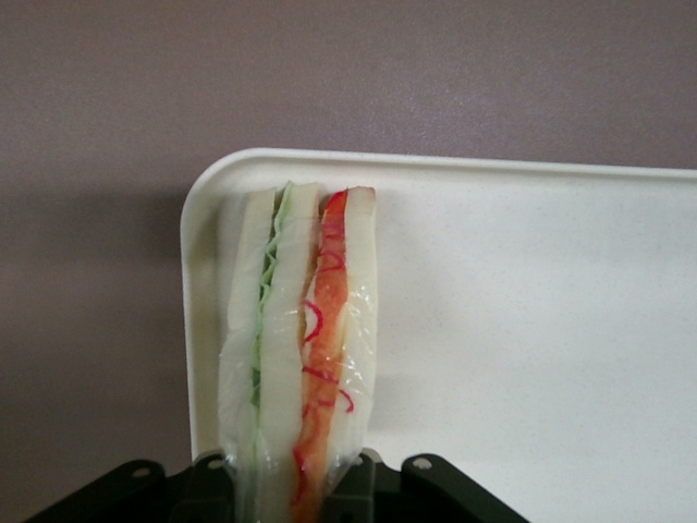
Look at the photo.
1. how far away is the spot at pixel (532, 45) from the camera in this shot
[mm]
Depth: 171 millimeters.
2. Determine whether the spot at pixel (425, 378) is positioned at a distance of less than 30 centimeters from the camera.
yes
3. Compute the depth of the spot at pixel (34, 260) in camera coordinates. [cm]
18.4 centimeters, roughly.
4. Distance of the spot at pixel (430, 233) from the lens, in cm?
Close to 18.5 centimeters.
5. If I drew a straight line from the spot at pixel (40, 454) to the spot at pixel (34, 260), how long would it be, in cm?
Somewhere around 9.7 centimeters.
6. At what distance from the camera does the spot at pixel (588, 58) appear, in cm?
About 17.3 centimeters.
